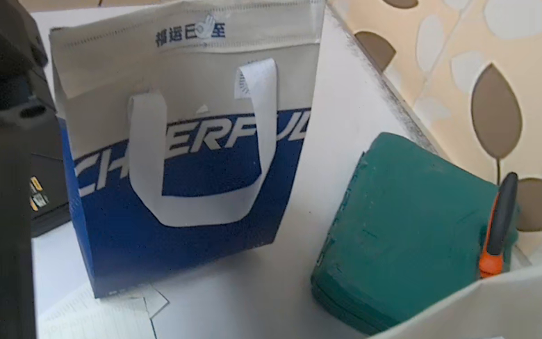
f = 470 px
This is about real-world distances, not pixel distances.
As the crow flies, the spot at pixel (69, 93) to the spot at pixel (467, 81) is 56.8 centimetres.
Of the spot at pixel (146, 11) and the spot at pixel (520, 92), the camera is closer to the spot at pixel (146, 11).
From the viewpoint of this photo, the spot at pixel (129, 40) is 28.5 centimetres away.
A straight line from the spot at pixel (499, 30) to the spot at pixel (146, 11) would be 50.7 centimetres long.
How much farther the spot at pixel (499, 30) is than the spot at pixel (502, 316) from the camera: 38.2 centimetres.
